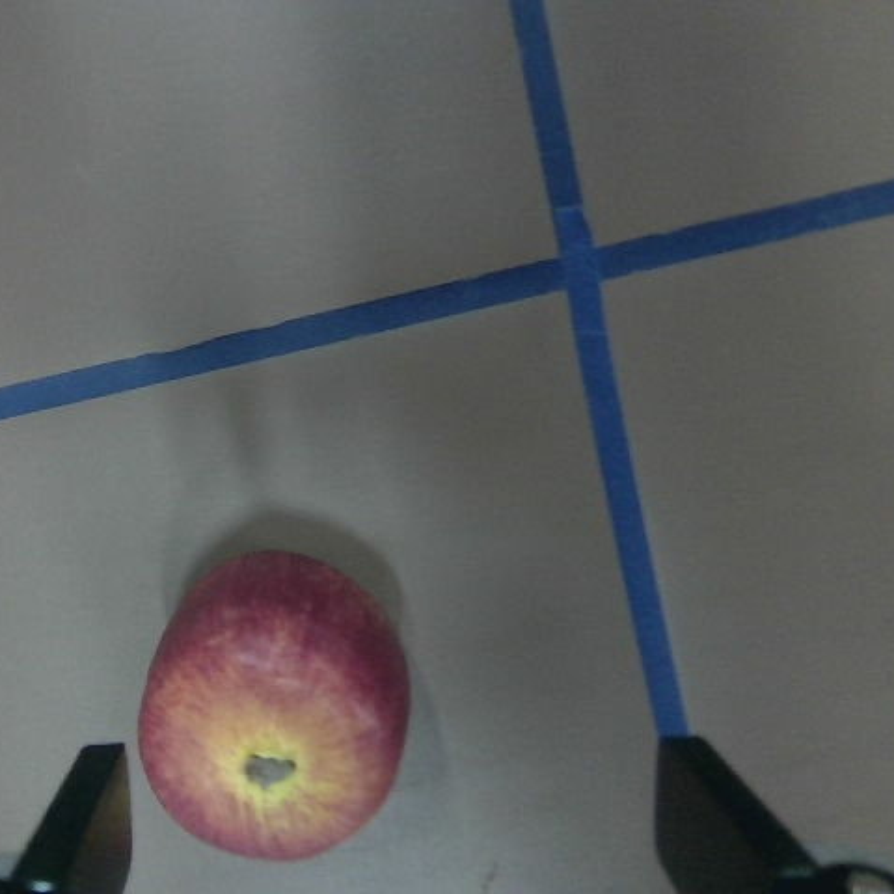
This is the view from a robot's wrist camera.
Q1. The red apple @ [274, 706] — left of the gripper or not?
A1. Yes.

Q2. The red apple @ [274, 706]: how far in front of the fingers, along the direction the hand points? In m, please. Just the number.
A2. 0.052

